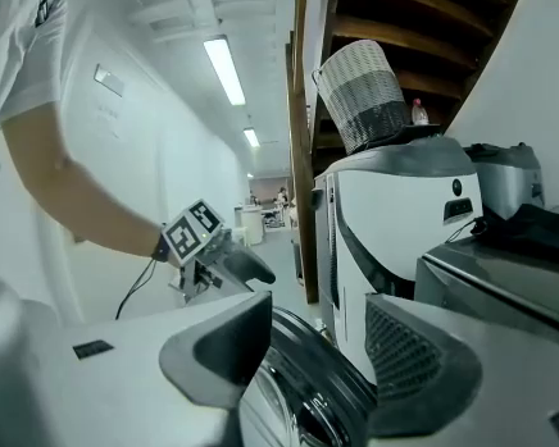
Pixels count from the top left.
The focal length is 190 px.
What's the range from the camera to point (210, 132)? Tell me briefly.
It's 2.8 m away.

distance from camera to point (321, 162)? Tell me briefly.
About 1.5 m from the camera.

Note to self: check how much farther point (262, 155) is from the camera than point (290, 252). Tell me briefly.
Estimated 0.7 m.

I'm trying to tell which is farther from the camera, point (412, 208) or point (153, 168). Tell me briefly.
I think point (153, 168).

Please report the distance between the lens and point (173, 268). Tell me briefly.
Depth: 1.7 m.

